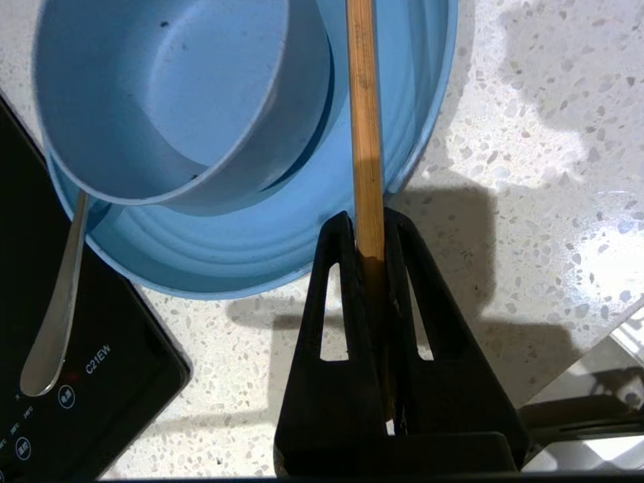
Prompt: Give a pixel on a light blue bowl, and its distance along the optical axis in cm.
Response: (175,101), 22.0 centimetres

